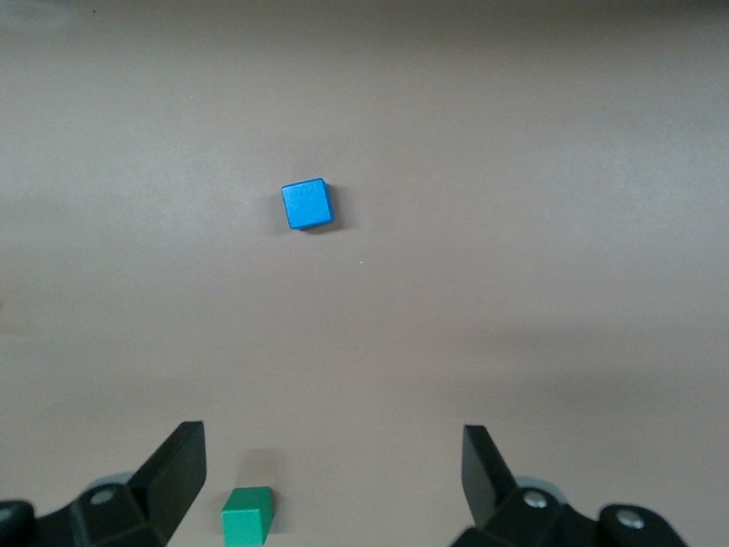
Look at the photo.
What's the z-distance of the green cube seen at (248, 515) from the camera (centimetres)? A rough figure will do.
55 centimetres
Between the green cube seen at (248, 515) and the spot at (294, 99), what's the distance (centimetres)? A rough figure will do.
52 centimetres
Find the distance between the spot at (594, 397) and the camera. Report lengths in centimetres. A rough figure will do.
57 centimetres
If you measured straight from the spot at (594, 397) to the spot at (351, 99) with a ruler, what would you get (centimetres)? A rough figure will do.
49 centimetres
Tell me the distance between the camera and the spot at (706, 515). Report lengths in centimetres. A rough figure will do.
58 centimetres
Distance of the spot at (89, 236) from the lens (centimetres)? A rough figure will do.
56 centimetres
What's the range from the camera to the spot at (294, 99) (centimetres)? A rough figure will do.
54 centimetres
